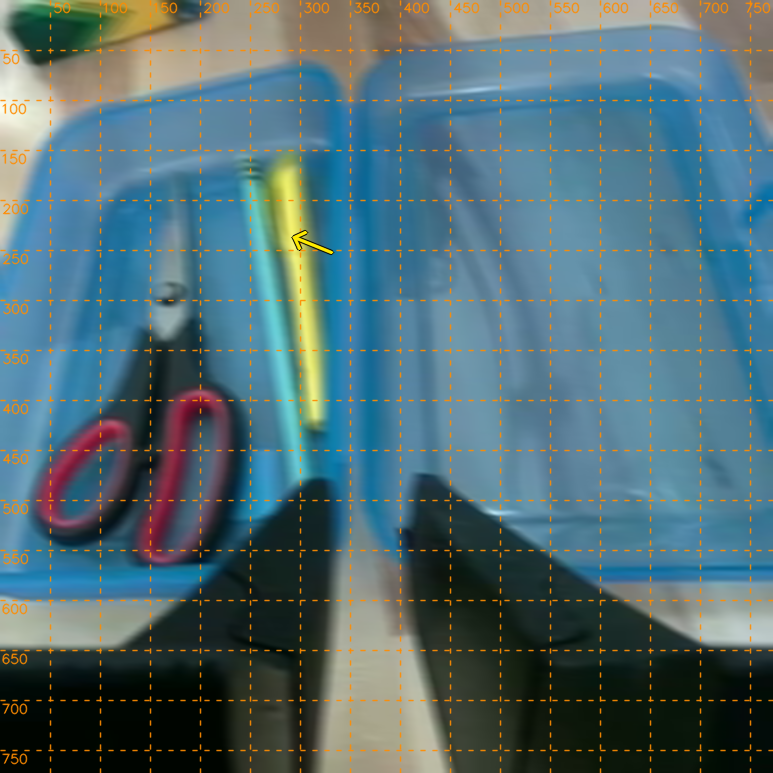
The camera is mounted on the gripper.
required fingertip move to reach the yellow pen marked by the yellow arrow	0.011 m left, 0.016 m up and 0.184 m forward
